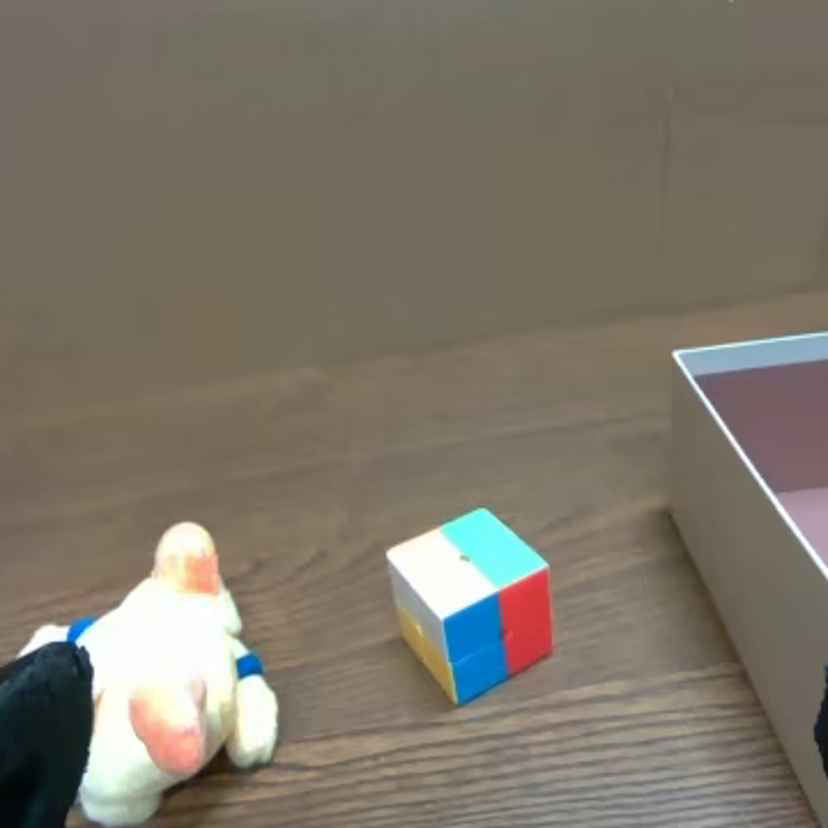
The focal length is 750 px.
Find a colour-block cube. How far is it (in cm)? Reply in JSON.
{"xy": [470, 576], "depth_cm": 29.1}
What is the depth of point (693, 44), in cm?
53.4
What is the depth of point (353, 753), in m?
0.283
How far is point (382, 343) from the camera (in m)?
0.610
